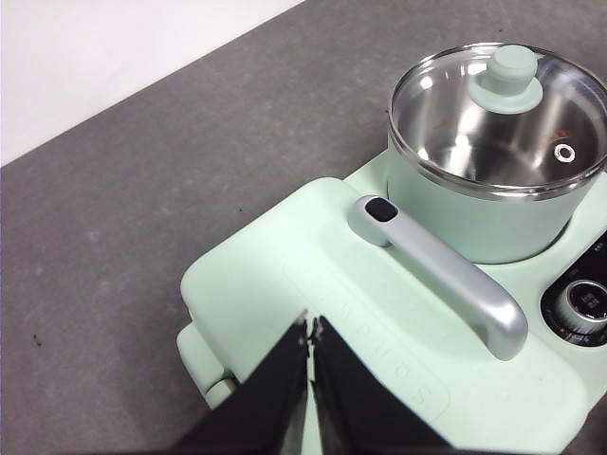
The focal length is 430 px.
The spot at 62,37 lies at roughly 52 centimeters from the camera.
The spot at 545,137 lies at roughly 31 centimeters from the camera.
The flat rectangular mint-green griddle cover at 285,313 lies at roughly 30 centimeters from the camera.
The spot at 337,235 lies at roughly 34 centimeters from the camera.
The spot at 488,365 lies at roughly 27 centimeters from the camera.
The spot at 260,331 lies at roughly 30 centimeters from the camera.
